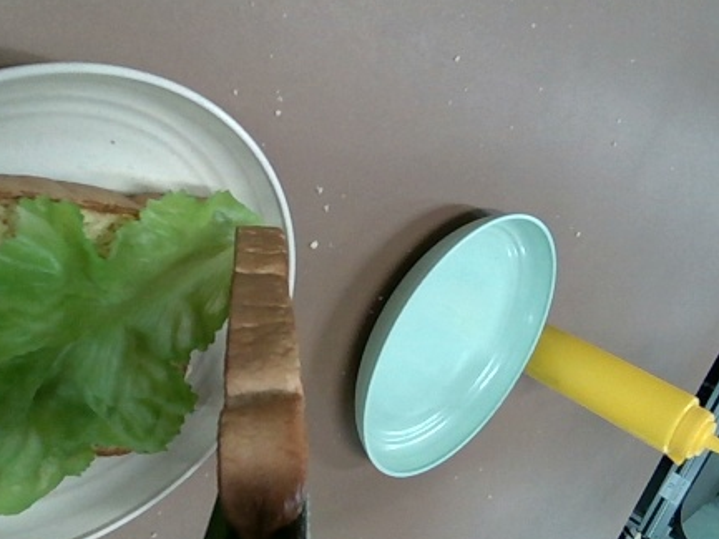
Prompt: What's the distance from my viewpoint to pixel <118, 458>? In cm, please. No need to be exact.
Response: 28

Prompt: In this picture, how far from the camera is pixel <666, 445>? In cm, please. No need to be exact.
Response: 50

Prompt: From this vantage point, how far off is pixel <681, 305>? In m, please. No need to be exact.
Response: 0.91

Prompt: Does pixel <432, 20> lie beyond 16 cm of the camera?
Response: Yes.

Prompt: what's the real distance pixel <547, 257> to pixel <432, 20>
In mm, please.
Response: 210

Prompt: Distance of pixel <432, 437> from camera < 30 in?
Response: Yes.

